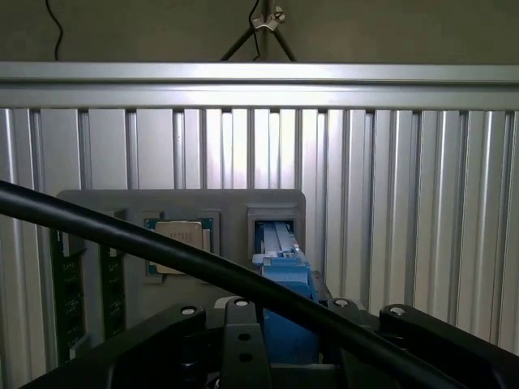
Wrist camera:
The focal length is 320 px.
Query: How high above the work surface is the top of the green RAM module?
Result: around 3.4 centimeters
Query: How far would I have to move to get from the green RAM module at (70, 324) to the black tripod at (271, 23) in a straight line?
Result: around 70.0 centimeters
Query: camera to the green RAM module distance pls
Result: around 25.4 centimeters
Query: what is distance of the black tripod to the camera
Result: around 71.5 centimeters
